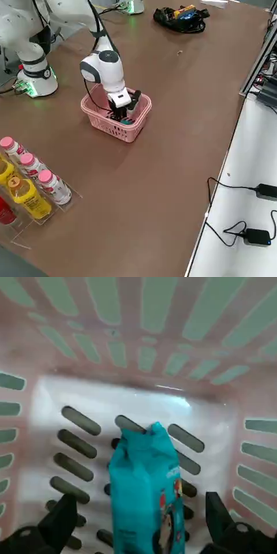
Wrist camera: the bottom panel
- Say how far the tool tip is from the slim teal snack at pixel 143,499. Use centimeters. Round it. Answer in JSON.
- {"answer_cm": 3}
